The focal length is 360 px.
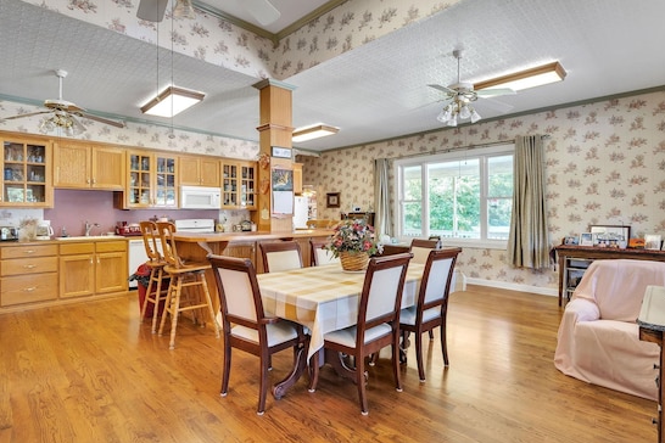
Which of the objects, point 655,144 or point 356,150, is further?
point 356,150

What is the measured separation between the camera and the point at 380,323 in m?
2.24

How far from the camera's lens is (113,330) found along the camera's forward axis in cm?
375

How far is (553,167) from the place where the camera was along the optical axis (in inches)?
204

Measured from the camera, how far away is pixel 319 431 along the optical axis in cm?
197

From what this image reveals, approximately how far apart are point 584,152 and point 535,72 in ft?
6.37

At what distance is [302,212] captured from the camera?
7.72m

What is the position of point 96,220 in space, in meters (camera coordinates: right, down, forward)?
(-3.63, -0.01, 5.65)

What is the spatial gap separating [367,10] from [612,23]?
6.56 ft

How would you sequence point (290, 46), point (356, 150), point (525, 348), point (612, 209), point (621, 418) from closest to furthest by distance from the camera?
point (621, 418)
point (525, 348)
point (290, 46)
point (612, 209)
point (356, 150)

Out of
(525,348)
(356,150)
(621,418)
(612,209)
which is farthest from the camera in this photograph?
(356,150)

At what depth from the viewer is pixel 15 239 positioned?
15.7ft

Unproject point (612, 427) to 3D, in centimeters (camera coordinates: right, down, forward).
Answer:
(156, 115, 197)

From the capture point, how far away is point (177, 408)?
224 centimetres

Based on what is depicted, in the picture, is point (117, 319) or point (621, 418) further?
point (117, 319)

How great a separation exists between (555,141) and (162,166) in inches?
240

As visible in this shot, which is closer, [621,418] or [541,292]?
[621,418]

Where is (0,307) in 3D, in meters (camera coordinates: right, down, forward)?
(-4.00, 1.04, 4.45)

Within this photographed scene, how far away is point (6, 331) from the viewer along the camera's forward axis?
12.3 ft

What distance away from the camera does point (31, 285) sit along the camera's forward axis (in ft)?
15.1

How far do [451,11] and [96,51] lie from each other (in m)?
3.19

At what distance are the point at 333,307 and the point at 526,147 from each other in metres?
4.69

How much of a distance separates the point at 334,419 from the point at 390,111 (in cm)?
438
